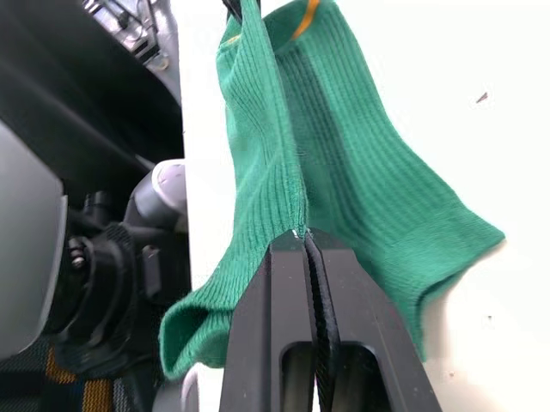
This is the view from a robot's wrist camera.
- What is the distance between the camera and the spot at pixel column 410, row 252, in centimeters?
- 13 centimeters
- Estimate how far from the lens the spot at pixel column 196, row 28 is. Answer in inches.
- 11 inches
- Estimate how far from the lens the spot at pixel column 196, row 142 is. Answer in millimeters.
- 229 millimeters
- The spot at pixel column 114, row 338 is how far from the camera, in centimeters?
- 27 centimeters
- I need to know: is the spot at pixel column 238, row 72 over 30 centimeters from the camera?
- nope
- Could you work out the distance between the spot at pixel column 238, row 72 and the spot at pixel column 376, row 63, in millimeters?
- 71 millimeters
